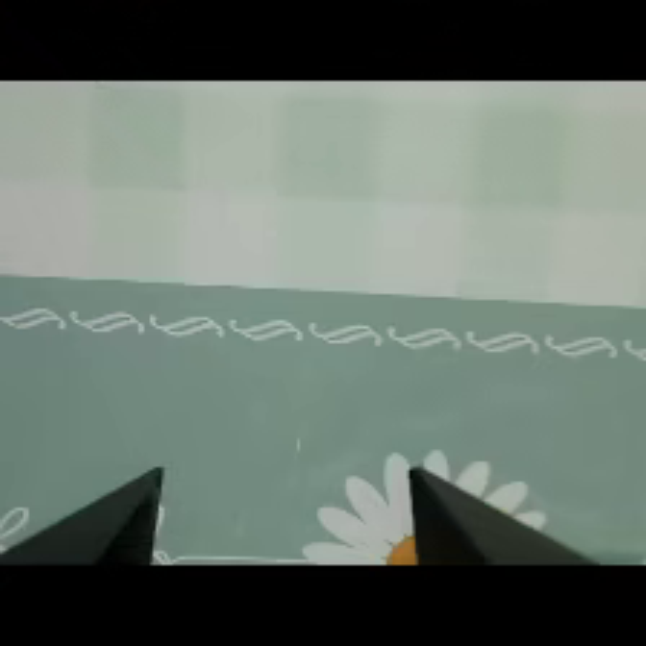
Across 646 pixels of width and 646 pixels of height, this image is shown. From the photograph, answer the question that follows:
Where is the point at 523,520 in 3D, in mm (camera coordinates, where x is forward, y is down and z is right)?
(324, 79, 119)

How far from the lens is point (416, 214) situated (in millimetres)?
286

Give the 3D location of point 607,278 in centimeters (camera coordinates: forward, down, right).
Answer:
(29.5, -3.6, 14.5)

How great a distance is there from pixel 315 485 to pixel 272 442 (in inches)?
1.20

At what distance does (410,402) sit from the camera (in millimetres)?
308

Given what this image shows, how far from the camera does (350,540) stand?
32.6 centimetres

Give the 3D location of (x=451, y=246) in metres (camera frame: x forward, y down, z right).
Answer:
(0.290, -0.049, 0.075)

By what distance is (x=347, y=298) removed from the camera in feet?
0.97

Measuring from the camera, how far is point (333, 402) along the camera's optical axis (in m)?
0.31

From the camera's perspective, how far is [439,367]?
304 millimetres

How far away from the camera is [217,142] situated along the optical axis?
27.8 centimetres

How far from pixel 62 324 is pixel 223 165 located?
10.1 centimetres

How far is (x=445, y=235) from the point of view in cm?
28.9

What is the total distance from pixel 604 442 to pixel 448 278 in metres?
0.11

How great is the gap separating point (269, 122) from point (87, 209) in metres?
0.09

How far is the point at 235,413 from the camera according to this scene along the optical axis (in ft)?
1.01

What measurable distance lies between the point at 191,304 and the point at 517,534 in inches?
7.32

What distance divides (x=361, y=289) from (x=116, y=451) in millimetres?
137
